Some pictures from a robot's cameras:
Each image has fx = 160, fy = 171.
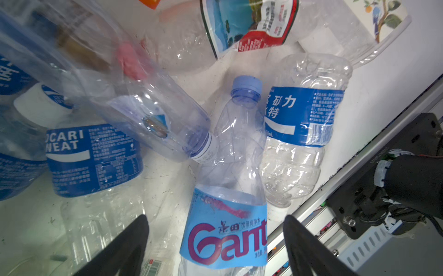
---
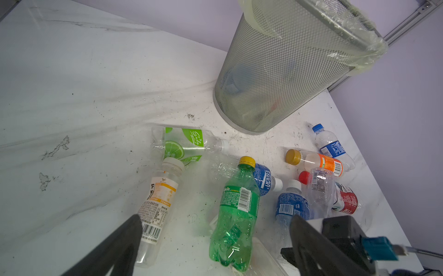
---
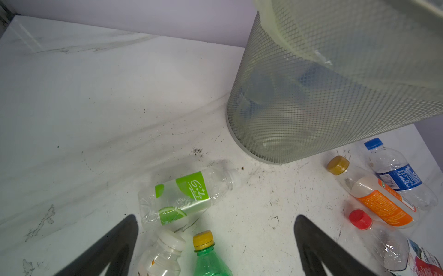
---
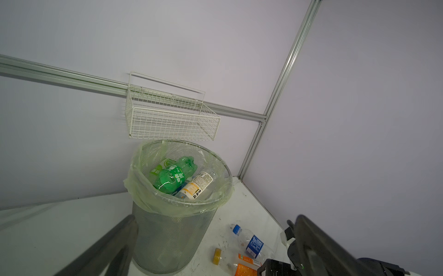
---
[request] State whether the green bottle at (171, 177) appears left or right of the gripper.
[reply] Should be left.
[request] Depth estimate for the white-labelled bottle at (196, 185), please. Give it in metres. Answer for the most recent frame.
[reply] Its depth is about 0.386 m.
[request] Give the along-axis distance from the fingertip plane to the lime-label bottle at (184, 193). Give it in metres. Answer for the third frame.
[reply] I'd say 0.108 m.
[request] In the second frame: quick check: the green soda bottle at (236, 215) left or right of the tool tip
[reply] Right, no doubt.
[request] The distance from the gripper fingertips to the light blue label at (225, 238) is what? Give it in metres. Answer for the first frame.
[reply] About 0.030 m.
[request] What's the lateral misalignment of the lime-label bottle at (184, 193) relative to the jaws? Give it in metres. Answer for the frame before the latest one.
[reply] Close to 0.046 m to the left.
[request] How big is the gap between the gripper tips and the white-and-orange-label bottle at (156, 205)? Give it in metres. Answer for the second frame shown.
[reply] approx 0.169 m
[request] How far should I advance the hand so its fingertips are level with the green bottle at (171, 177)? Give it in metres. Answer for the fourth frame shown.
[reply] 0.249 m or so.
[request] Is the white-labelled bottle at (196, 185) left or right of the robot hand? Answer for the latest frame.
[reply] I'm going with left.
